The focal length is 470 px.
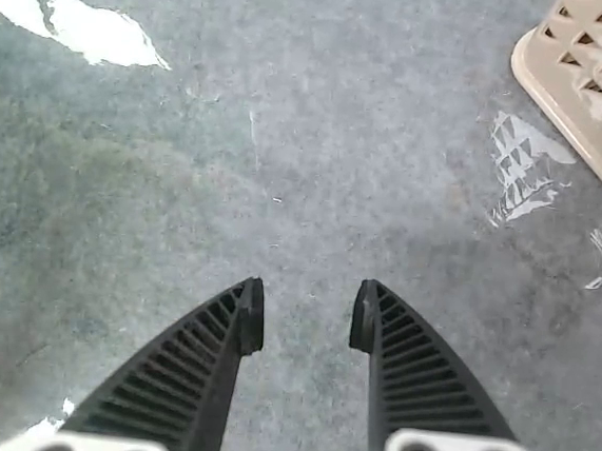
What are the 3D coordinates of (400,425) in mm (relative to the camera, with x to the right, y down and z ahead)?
(18, 36, 86)

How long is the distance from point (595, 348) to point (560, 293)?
0.091ft

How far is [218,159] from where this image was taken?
25.0 centimetres

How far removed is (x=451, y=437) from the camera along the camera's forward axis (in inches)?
3.09

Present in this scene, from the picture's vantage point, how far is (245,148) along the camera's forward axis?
0.25 meters

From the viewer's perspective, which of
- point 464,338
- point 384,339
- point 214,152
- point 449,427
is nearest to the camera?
point 449,427

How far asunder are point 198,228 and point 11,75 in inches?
5.73

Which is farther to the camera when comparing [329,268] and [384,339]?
[329,268]

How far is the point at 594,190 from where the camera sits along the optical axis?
0.23 metres

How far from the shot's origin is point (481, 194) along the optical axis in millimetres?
235

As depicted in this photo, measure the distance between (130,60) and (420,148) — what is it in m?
0.17

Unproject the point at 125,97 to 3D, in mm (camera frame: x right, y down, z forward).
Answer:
(-97, -71, 262)

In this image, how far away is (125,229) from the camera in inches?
9.77

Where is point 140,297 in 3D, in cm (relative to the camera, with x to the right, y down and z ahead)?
(-8.1, 3.6, 24.1)

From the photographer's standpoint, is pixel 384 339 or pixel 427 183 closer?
pixel 384 339

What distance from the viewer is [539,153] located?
236 mm

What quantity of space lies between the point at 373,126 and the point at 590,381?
0.16 metres

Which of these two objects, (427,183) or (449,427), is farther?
(427,183)

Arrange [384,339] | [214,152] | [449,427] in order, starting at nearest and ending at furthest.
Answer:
1. [449,427]
2. [384,339]
3. [214,152]

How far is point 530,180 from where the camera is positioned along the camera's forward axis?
0.23 metres

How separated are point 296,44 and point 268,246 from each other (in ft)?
0.37

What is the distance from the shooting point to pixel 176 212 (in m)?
0.25

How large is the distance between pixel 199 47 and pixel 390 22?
0.346 ft
